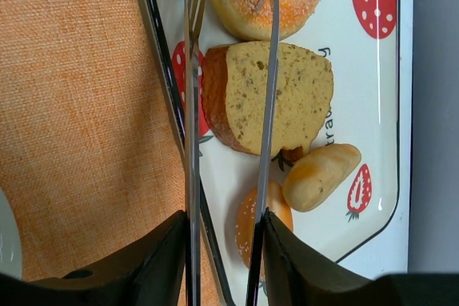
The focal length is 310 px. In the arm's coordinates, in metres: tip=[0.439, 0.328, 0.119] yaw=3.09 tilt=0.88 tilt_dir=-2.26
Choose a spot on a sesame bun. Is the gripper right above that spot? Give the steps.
Sesame bun: at (241, 6)
Going straight down, the gripper lands at: (156, 183)
Gap right in the picture ≈ 0.054 m
Gap up in the picture ≈ 0.117 m
Picture right, in the arm's axes = (cos(yaw), sin(yaw)) = (cos(3.09), sin(3.09)) = (-0.999, 0.052)
Picture up, in the arm's axes = (-sin(yaw), cos(yaw)) = (-0.052, -0.999)
Move = gap right * picture right + gap up * picture up = 0.054 * (-0.999, 0.052) + 0.117 * (-0.052, -0.999) = (-0.060, -0.114) m
Target = tip + move = (0.439, 0.328) + (-0.060, -0.114) = (0.379, 0.214) m
Distance to move = sqrt((-0.060)^2 + (-0.114)^2) = 0.129 m
Lined up (within 0.02 m)? 0.129 >= 0.02, so no
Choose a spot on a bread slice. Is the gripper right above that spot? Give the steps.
Bread slice: at (234, 69)
Going straight down, the gripper lands at: (156, 183)
Gap right in the picture ≈ 0.054 m
Gap up in the picture ≈ 0.078 m
Picture right, in the arm's axes = (cos(yaw), sin(yaw)) = (cos(3.09), sin(3.09)) = (-0.999, 0.052)
Picture up, in the arm's axes = (-sin(yaw), cos(yaw)) = (-0.052, -0.999)
Move = gap right * picture right + gap up * picture up = 0.054 * (-0.999, 0.052) + 0.078 * (-0.052, -0.999) = (-0.058, -0.075) m
Target = tip + move = (0.439, 0.328) + (-0.058, -0.075) = (0.381, 0.253) m
Distance to move = sqrt((-0.058)^2 + (-0.075)^2) = 0.095 m
Lined up (within 0.02 m)? 0.095 >= 0.02, so no
